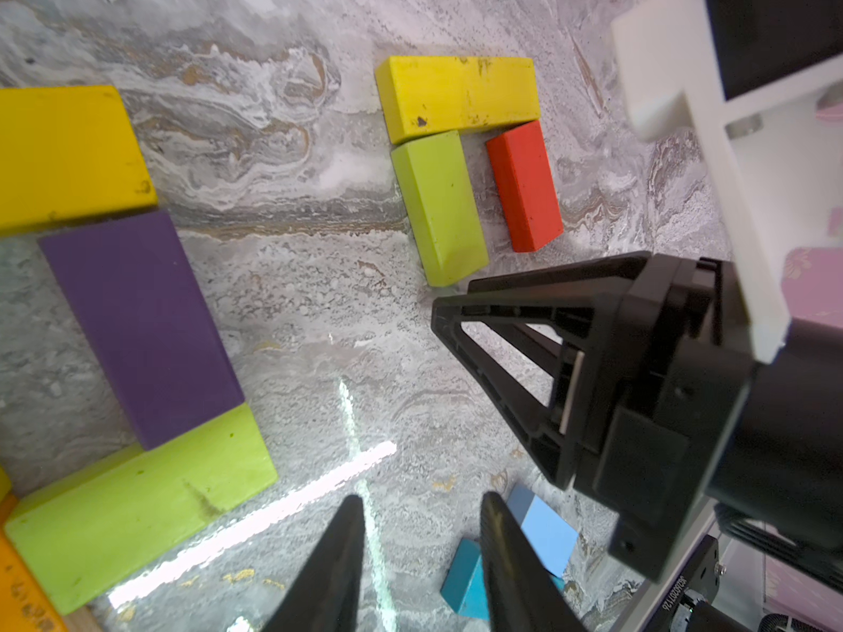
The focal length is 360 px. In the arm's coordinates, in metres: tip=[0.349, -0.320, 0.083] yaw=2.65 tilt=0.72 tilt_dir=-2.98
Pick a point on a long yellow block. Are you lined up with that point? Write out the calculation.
Long yellow block: at (26, 158)
Going straight down, the gripper lands at: (328, 426)
Gap right in the image ≈ -0.081 m
Gap up in the image ≈ 0.085 m
Image right, in the arm's axes = (cos(yaw), sin(yaw)) = (cos(2.65), sin(2.65)) = (-0.882, 0.472)
Image up, in the arm's axes = (-sin(yaw), cos(yaw)) = (-0.472, -0.882)
Move = gap right × image right + gap up × image up = -0.081 × (-0.882, 0.472) + 0.085 × (-0.472, -0.882) = (0.031, -0.113) m
New position = tip + move = (0.349, -0.320) + (0.031, -0.113) = (0.380, -0.433) m
Length of the move = √(0.031² + (-0.113)²) = 0.117 m
Lined up (within 0.02 m)? 0.117 ≥ 0.02, so no
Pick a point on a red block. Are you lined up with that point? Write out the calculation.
Red block: at (518, 154)
Going straight down, the gripper lands at: (328, 426)
Gap right in the image ≈ 0.096 m
Gap up in the image ≈ 0.119 m
Image right, in the arm's axes = (cos(yaw), sin(yaw)) = (cos(2.65), sin(2.65)) = (-0.882, 0.472)
Image up, in the arm's axes = (-sin(yaw), cos(yaw)) = (-0.472, -0.882)
Move = gap right × image right + gap up × image up = 0.096 × (-0.882, 0.472) + 0.119 × (-0.472, -0.882) = (-0.141, -0.060) m
New position = tip + move = (0.349, -0.320) + (-0.141, -0.060) = (0.208, -0.380) m
Length of the move = √((-0.141)² + (-0.060)²) = 0.153 m
Lined up (within 0.02 m)? 0.153 ≥ 0.02, so no
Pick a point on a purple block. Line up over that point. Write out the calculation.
Purple block: at (119, 265)
Going straight down, the gripper lands at: (328, 426)
Gap right in the image ≈ -0.064 m
Gap up in the image ≈ 0.061 m
Image right, in the arm's axes = (cos(yaw), sin(yaw)) = (cos(2.65), sin(2.65)) = (-0.882, 0.472)
Image up, in the arm's axes = (-sin(yaw), cos(yaw)) = (-0.472, -0.882)
Move = gap right × image right + gap up × image up = -0.064 × (-0.882, 0.472) + 0.061 × (-0.472, -0.882) = (0.028, -0.084) m
New position = tip + move = (0.349, -0.320) + (0.028, -0.084) = (0.377, -0.404) m
Length of the move = √(0.028² + (-0.084)²) = 0.089 m
Lined up already (within 0.02 m)? 0.089 ≥ 0.02, so no
